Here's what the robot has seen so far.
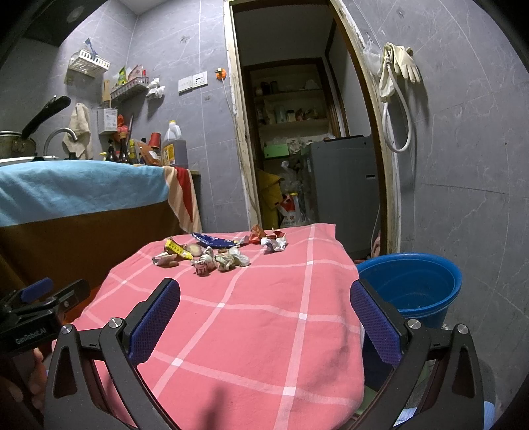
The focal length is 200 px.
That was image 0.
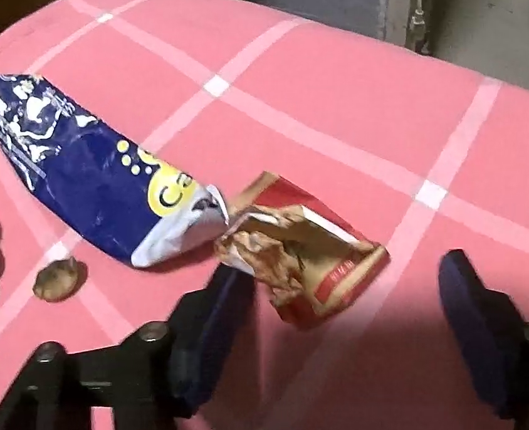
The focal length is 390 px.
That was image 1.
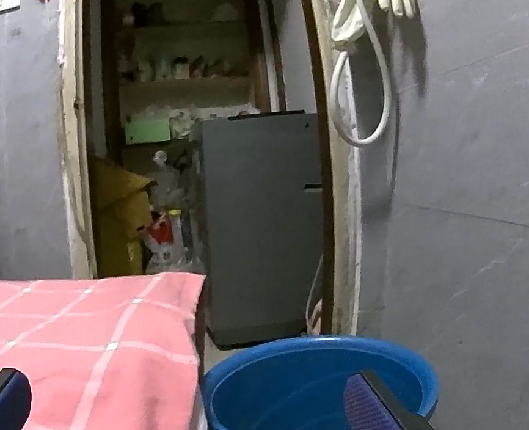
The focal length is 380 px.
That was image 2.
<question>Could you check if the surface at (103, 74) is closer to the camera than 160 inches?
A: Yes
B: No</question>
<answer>A</answer>
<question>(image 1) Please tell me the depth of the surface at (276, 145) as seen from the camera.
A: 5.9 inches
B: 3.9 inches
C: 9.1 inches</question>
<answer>A</answer>
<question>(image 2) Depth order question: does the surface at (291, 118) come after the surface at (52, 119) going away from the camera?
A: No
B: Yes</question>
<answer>B</answer>
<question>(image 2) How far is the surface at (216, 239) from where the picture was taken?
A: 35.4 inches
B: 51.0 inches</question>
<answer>B</answer>
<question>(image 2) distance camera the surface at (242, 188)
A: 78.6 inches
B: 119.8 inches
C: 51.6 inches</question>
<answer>C</answer>
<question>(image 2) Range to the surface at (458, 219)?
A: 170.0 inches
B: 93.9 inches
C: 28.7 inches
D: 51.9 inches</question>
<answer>C</answer>
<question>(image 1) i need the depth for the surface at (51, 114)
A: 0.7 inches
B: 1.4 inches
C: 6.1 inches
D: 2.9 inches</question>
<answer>C</answer>
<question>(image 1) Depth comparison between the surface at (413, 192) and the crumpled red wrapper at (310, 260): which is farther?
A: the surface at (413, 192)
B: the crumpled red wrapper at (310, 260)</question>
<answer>A</answer>
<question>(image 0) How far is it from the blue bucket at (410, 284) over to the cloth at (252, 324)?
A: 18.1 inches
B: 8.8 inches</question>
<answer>A</answer>
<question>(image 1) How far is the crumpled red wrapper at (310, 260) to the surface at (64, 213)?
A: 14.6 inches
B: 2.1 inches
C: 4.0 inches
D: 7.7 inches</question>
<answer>C</answer>
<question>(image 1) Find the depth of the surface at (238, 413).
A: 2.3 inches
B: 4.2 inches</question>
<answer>B</answer>
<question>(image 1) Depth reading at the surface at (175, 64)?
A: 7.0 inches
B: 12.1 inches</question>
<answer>A</answer>
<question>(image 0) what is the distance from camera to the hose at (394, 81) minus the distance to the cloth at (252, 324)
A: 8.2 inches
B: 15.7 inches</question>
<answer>B</answer>
